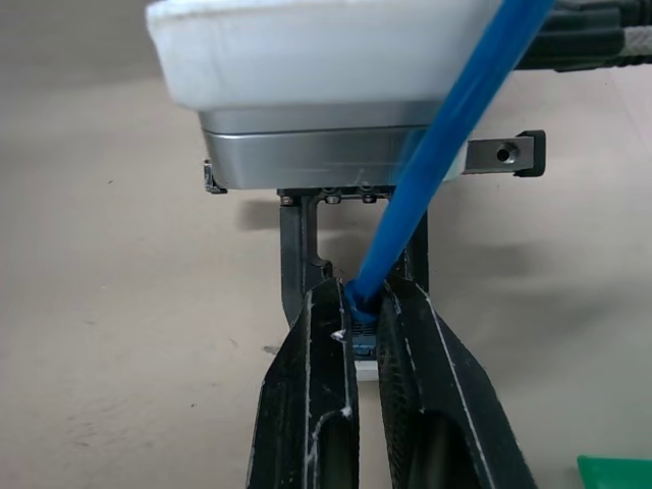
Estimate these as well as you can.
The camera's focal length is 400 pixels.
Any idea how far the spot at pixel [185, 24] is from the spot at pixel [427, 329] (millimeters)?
59mm
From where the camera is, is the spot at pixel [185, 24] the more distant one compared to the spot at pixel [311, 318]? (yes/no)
no
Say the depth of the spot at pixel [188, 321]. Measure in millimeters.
149mm
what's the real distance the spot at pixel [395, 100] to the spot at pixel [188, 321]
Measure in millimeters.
119mm
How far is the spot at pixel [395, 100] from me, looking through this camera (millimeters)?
59mm
